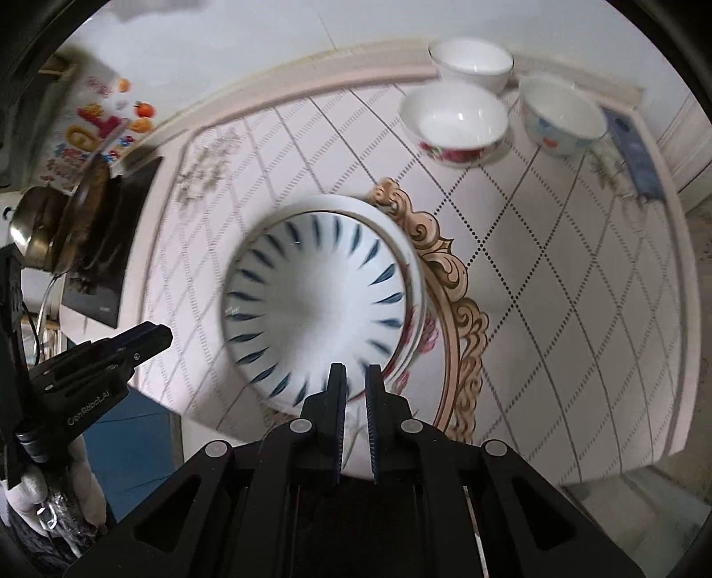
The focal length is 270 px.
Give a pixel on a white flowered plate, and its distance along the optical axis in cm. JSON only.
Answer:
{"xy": [411, 266], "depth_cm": 22.3}

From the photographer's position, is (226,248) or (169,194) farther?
(169,194)

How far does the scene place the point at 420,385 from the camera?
247 millimetres

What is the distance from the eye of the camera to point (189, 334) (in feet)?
1.12

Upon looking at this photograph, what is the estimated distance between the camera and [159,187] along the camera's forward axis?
1.460 ft

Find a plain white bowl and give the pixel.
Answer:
(471, 66)

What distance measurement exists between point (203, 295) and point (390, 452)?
355mm

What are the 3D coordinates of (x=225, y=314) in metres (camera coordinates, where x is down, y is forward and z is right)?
(0.015, 0.269, -0.136)

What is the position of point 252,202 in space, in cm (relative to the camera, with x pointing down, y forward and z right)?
(-13.4, 34.3, -14.0)

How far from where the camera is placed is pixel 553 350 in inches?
8.35

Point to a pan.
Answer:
[89,222]

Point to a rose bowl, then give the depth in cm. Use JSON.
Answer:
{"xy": [454, 124], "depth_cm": 27.4}

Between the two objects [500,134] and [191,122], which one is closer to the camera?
[500,134]

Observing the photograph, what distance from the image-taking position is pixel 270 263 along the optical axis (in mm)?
271

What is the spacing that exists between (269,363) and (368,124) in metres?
0.32

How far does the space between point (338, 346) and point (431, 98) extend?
0.31 m

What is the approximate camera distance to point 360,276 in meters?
0.25

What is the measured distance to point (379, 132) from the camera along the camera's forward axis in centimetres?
30.2

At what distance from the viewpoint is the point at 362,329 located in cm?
24.4

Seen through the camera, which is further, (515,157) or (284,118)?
(284,118)

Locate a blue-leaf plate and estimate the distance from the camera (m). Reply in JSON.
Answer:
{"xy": [316, 307], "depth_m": 0.265}

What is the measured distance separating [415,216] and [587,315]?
0.21 metres

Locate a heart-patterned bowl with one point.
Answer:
[560, 113]
